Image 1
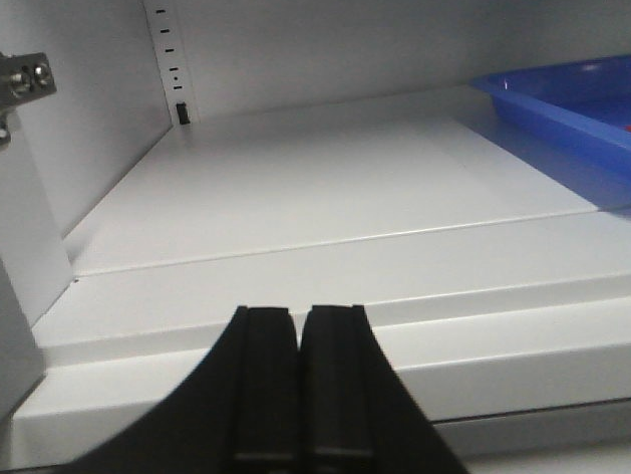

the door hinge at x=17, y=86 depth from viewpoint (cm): 17.1
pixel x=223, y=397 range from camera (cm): 8.1
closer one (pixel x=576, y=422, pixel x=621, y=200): pixel x=576, y=422
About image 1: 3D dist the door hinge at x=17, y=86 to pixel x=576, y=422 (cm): 23.1
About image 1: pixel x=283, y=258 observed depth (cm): 22.7
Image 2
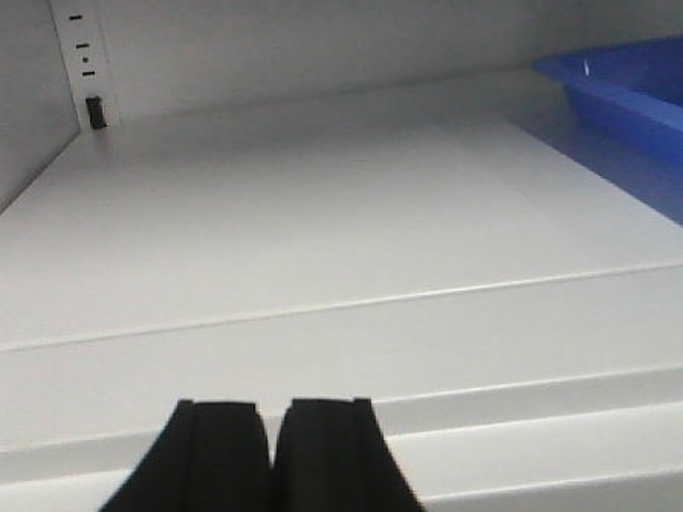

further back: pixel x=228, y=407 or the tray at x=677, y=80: tray at x=677, y=80
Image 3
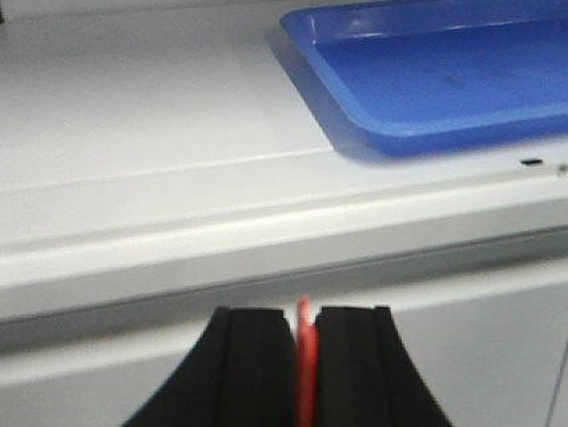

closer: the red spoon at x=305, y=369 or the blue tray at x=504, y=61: red spoon
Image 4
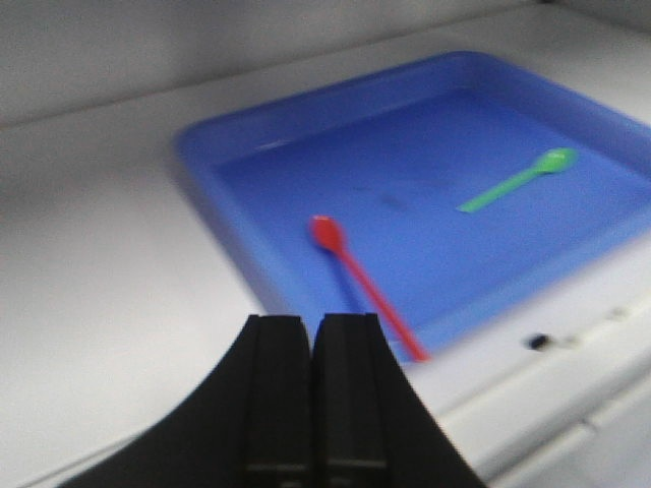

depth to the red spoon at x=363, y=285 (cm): 27.9
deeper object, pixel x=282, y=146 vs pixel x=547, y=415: pixel x=282, y=146
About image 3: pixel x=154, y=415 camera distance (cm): 8.4
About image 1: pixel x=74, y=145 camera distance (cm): 30.2
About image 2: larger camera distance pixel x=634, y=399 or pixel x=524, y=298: pixel x=524, y=298
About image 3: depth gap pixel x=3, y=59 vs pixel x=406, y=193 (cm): 19.1
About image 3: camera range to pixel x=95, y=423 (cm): 41.6
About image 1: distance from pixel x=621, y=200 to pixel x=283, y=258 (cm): 16.3
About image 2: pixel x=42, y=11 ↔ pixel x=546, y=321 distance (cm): 41.6
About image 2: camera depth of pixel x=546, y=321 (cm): 21.6
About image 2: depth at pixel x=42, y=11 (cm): 48.8
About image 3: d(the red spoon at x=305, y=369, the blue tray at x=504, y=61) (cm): 53.2
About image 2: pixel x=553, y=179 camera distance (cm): 32.8
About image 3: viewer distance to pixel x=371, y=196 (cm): 40.6
